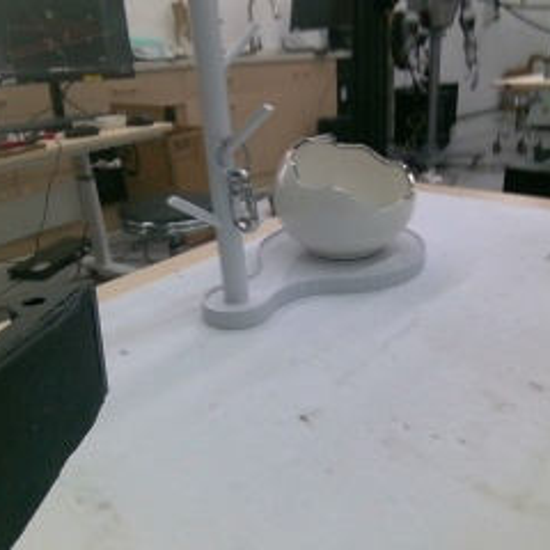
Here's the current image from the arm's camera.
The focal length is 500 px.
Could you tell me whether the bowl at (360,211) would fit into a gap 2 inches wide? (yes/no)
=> no
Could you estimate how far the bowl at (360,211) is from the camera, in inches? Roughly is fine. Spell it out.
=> seventeen inches
